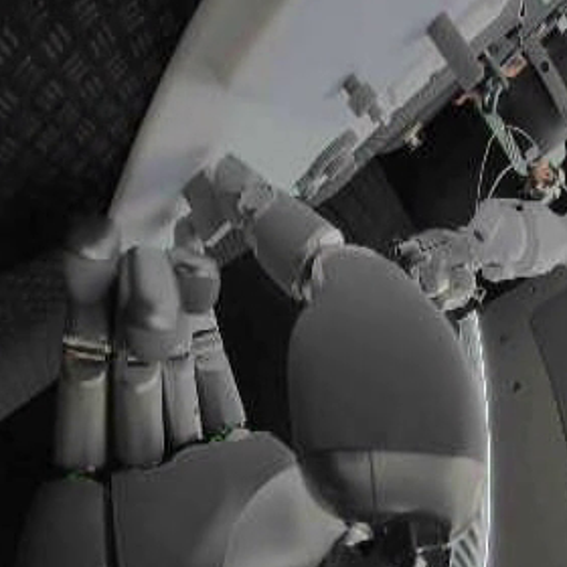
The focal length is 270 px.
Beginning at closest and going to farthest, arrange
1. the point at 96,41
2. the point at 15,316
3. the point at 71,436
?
1. the point at 96,41
2. the point at 71,436
3. the point at 15,316

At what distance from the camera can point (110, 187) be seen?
86 millimetres

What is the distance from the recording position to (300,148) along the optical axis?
204mm

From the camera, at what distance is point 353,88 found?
11.1cm

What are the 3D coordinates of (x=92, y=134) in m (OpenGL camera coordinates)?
(-0.055, 0.035, -0.063)

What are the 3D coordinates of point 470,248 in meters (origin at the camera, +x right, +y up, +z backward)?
(0.271, 0.039, -0.346)

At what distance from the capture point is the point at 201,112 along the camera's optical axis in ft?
0.280

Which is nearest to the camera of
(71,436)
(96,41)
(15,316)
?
(96,41)

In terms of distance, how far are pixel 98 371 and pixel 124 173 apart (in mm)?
57

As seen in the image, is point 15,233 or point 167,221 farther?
point 167,221

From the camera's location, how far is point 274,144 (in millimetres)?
157

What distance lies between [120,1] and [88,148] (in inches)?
1.53

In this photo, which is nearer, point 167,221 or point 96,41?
point 96,41

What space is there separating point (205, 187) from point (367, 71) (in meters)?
0.096

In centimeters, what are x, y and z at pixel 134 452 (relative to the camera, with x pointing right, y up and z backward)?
(-4.8, -4.6, -7.5)

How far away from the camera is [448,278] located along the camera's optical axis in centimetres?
34.5

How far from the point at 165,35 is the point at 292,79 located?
42 mm

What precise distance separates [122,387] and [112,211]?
5.6 cm

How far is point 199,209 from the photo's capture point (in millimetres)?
116

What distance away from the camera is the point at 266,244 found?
0.310 feet

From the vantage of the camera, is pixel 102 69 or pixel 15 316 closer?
pixel 102 69

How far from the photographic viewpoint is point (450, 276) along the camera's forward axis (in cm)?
34.4

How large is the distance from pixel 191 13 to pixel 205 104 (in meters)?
0.028
